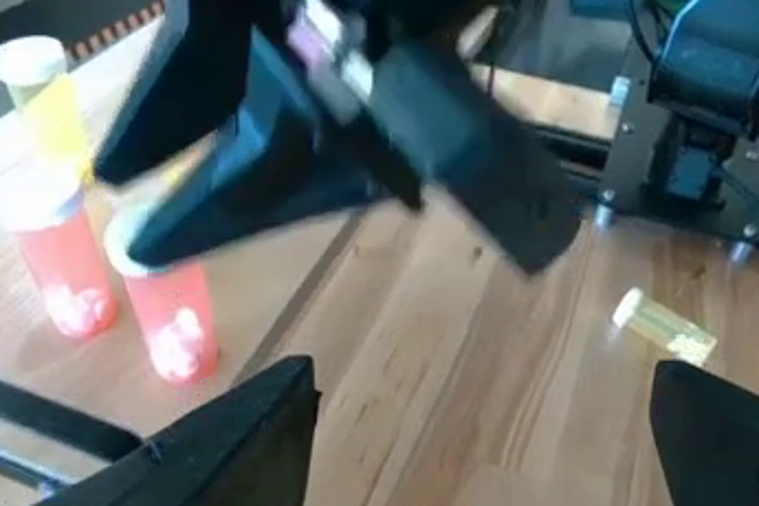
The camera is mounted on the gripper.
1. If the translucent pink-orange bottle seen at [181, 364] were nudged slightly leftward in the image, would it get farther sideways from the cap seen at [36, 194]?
no
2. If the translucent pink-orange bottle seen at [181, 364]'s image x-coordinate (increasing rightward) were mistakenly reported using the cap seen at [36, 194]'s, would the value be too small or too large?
too small
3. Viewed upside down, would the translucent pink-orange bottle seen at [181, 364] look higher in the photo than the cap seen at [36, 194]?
yes
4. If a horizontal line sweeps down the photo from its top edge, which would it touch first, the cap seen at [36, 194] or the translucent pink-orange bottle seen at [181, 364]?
the cap
